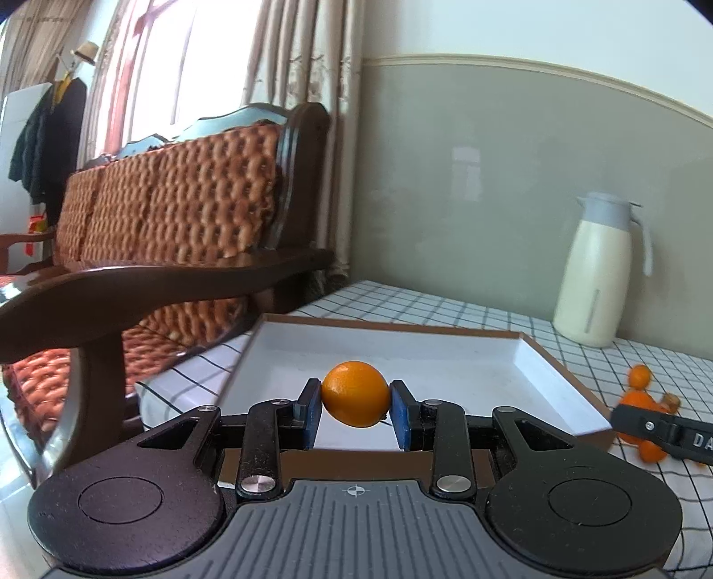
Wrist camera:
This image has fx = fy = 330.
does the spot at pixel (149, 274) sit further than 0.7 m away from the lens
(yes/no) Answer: no
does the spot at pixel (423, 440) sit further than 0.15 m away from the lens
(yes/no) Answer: no
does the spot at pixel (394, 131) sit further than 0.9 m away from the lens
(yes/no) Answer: no
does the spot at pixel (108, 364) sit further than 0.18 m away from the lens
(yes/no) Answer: yes
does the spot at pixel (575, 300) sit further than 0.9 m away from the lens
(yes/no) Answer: no
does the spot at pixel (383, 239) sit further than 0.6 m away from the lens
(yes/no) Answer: yes
